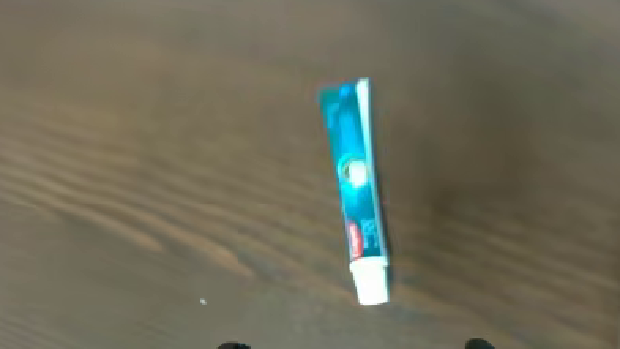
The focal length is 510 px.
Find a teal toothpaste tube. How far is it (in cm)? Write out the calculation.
Location: (347, 97)
Endpoints: (344, 84), (367, 304)
Span in the image = √((367 - 344)² + (304 - 84)²) = 221 px
True span ≈ 14.4 cm
Distance from the camera = focal length × true span / span in the image = 510 × 14.4 / 221 = 33.2 cm
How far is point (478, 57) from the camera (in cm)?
34.5
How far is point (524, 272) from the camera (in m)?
0.295
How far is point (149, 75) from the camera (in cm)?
36.2
